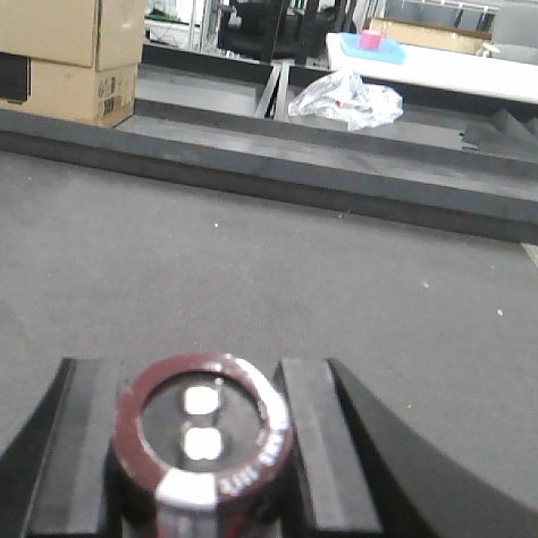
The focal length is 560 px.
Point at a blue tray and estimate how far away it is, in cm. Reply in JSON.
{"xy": [389, 52], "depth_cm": 214.9}
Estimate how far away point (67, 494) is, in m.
0.079
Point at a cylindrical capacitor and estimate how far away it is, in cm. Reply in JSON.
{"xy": [203, 438], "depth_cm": 8.8}
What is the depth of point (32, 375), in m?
0.561
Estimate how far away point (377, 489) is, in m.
0.079
